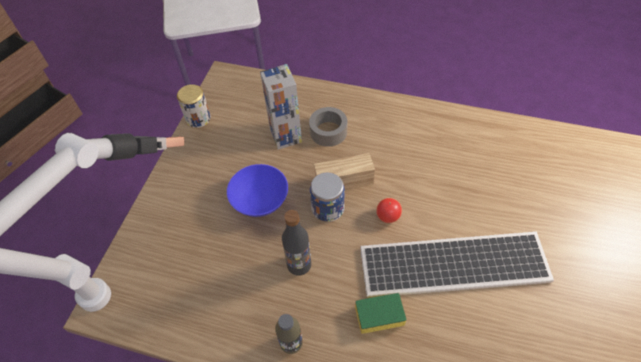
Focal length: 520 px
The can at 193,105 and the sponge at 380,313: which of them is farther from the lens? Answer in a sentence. It's the can.
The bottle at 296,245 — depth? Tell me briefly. Estimated at 1.12 meters.
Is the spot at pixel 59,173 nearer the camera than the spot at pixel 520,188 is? Yes.
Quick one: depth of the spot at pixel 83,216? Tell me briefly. Approximately 2.32 meters.
